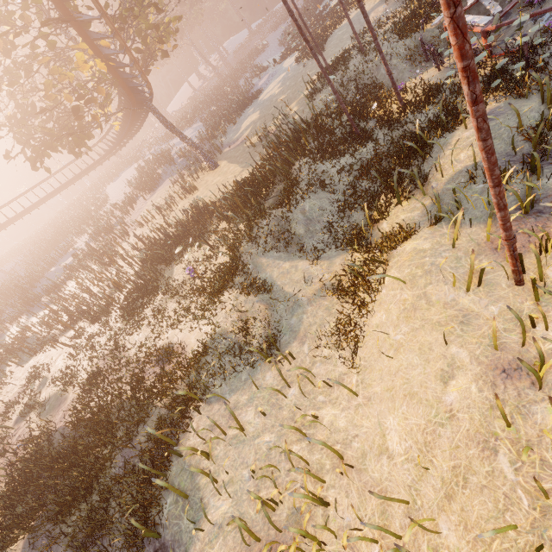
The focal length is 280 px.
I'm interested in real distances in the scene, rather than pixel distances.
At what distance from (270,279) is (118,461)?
753cm

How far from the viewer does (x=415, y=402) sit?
5.45 metres

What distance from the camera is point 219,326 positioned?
995 cm

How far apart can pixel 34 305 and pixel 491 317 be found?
95.8 feet

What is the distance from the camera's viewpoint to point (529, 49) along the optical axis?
938 cm

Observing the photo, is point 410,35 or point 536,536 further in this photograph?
point 410,35

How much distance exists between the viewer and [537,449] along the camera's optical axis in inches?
157

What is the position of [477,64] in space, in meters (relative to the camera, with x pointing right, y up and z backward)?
(7.42, 7.80, -10.17)

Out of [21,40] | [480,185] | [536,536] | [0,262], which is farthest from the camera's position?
[0,262]

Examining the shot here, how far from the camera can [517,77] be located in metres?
8.90

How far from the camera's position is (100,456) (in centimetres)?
890

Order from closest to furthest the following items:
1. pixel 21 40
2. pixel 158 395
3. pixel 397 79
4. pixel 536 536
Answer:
pixel 536 536
pixel 158 395
pixel 397 79
pixel 21 40

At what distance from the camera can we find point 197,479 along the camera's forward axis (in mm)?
6875

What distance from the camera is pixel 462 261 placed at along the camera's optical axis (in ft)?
21.7

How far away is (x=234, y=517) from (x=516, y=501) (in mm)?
4676

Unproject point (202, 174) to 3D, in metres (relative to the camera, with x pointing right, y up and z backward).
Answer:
(-6.27, 8.62, -23.47)

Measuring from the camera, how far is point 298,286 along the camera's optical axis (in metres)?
9.86

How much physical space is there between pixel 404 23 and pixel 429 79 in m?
6.46

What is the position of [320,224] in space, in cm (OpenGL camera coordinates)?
(184, 212, -1141)

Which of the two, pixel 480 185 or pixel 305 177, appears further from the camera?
pixel 305 177

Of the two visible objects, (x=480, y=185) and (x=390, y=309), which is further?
(x=480, y=185)

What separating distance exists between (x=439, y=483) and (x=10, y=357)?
24.2 meters

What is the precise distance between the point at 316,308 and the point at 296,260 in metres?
2.50
